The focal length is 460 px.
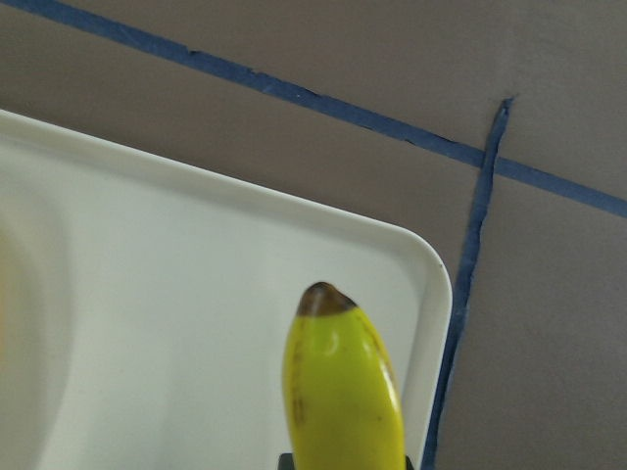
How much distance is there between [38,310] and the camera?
0.201 metres

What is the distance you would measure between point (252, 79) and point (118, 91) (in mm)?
65

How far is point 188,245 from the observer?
215 mm

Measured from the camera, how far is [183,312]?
0.696 feet

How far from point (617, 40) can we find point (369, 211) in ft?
0.627

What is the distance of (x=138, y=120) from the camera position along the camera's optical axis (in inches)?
8.59

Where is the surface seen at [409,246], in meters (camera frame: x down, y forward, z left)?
(0.004, 0.229, -0.048)

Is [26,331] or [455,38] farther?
[455,38]

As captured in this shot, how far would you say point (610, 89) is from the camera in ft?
0.883

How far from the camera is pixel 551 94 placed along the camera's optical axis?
261mm

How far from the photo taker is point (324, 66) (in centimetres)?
23.8

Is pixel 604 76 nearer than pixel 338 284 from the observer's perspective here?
No

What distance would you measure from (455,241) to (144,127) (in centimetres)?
16.7

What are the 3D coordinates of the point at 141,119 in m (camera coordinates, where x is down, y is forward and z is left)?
(-0.056, 0.218, 0.083)

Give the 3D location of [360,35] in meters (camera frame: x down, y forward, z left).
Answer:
(-0.108, 0.243, -0.025)

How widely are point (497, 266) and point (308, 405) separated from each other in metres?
0.152

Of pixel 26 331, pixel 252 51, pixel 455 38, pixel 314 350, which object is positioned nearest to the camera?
pixel 314 350

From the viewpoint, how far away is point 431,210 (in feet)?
0.792

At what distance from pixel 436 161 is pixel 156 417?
0.188m

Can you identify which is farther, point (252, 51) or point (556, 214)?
point (556, 214)

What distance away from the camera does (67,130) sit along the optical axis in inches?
8.08

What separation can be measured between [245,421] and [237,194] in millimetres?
107

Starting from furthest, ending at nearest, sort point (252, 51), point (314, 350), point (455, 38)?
1. point (455, 38)
2. point (252, 51)
3. point (314, 350)
